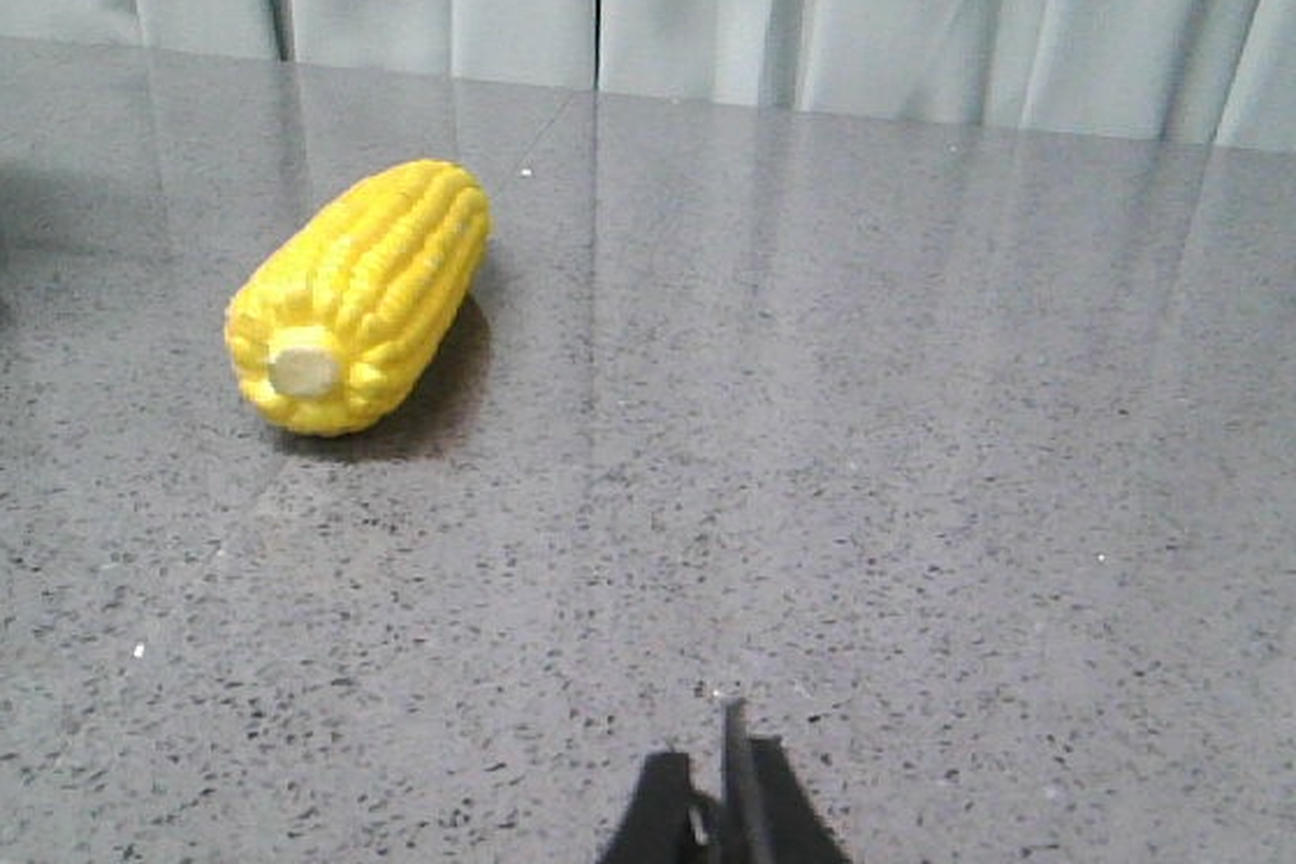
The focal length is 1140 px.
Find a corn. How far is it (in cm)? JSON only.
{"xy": [335, 330], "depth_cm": 28.3}
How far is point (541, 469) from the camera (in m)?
0.31
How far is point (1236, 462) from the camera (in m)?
0.34
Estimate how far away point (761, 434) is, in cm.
33.6
